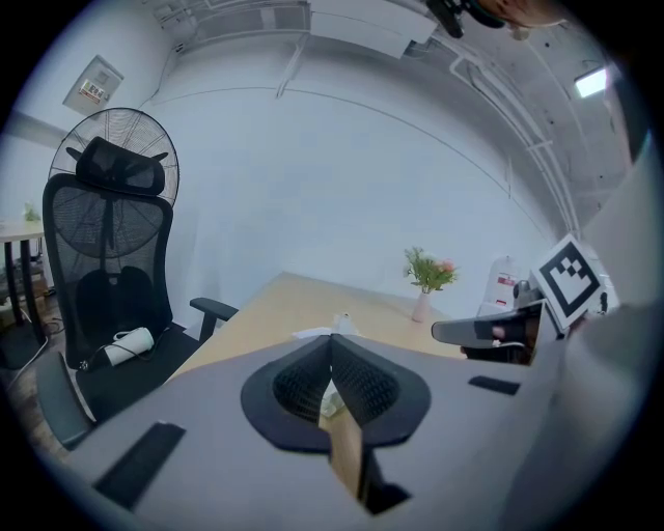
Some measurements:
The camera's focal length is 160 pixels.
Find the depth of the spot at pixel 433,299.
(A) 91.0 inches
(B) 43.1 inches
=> B
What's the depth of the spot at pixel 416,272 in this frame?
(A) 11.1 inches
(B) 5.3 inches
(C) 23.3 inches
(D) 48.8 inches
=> C
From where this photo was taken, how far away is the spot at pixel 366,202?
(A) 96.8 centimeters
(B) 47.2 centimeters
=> A
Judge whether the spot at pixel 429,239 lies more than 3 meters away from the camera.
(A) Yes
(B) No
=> B
